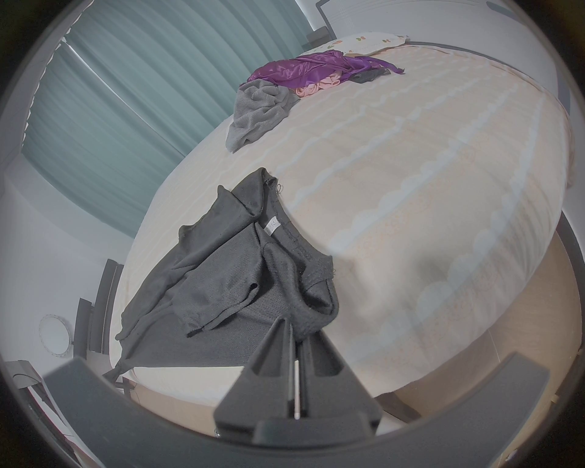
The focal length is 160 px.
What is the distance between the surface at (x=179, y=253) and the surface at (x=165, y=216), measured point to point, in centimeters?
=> Somewhere around 34.7 cm.
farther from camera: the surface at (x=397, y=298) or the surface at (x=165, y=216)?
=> That would be the surface at (x=165, y=216).
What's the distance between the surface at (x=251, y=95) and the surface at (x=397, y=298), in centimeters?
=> That's roughly 48.2 cm.
